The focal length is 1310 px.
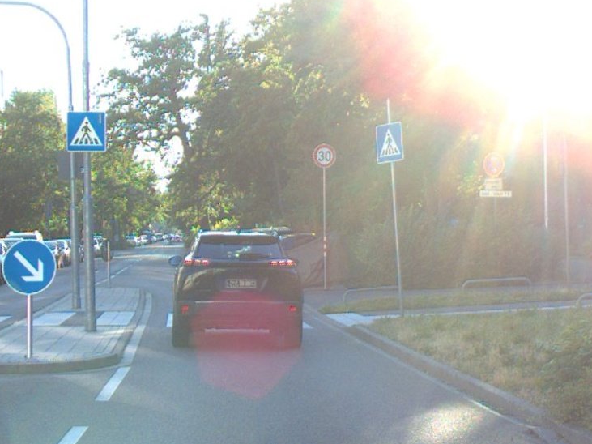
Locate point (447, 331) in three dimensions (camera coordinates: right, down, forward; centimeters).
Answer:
(206, 142, 1770)

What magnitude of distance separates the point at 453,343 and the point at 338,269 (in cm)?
1893

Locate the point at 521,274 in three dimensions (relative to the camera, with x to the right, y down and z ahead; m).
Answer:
(4.97, 1.10, 28.72)

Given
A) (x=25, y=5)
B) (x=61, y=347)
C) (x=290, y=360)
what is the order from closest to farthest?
(x=290, y=360)
(x=61, y=347)
(x=25, y=5)

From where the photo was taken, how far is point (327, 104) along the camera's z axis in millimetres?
41667

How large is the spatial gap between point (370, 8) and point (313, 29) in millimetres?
1706

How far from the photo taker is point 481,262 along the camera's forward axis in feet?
113

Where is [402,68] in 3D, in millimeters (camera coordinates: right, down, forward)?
(2831, -3896, 34749)

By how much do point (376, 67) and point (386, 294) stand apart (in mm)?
8024

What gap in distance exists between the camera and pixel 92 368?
47.9 feet

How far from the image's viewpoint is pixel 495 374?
41.5ft

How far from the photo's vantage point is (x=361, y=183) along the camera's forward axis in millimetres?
43141

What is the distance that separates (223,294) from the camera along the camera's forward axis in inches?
667

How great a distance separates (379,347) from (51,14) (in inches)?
515

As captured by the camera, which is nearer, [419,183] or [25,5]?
[25,5]

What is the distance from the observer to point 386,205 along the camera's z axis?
43.5m

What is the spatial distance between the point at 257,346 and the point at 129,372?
4.01m

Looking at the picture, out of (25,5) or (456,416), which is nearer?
(456,416)

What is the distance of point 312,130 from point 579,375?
32.7 m

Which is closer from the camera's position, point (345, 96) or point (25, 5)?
point (25, 5)

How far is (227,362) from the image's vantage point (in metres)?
14.9

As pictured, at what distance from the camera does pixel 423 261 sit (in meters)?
34.1

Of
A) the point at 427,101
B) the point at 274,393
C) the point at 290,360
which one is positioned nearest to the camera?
the point at 274,393
